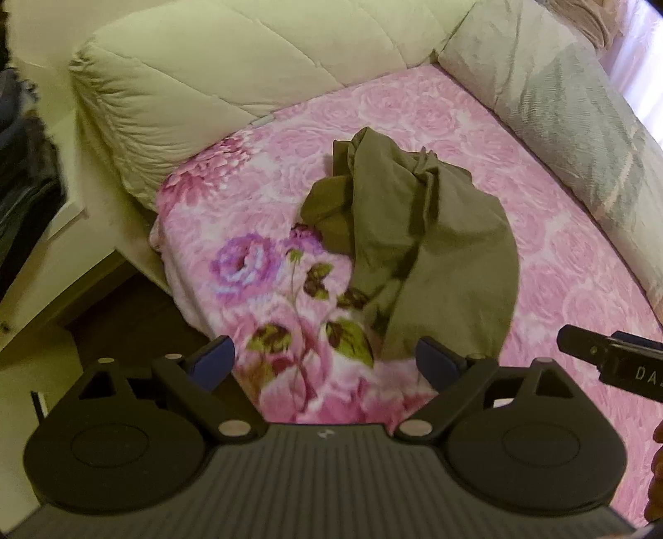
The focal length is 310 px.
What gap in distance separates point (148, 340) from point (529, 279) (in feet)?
3.390

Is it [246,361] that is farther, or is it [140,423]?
[246,361]

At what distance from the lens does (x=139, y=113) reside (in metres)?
0.435

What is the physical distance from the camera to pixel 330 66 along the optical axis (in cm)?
56.7

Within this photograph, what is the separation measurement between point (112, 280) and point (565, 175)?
1317mm

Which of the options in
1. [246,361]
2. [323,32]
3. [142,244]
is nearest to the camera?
[246,361]

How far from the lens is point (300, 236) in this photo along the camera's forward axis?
439 millimetres

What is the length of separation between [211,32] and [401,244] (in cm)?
49.3

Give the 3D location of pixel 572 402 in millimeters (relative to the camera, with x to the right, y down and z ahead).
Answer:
(65, 36, 56)

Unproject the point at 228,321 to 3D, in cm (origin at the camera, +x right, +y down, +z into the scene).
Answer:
(-12.5, 7.0, 38.3)

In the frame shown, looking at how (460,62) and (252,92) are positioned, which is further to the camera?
(460,62)

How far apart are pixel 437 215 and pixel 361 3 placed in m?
0.540

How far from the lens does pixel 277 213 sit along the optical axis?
457mm

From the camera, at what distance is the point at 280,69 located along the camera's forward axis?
514 millimetres

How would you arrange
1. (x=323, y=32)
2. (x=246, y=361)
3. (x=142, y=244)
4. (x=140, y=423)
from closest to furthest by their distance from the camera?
(x=140, y=423), (x=246, y=361), (x=323, y=32), (x=142, y=244)

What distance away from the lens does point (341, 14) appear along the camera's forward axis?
1.618 feet

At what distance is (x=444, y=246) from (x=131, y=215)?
2.175ft

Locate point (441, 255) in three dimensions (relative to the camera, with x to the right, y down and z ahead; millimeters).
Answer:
(142, -15, 363)

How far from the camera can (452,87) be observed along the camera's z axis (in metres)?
0.655

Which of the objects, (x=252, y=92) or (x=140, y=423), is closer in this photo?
(x=140, y=423)

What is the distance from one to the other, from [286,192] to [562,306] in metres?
0.504

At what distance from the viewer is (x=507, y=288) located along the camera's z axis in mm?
344

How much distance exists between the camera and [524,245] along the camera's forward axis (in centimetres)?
46.3
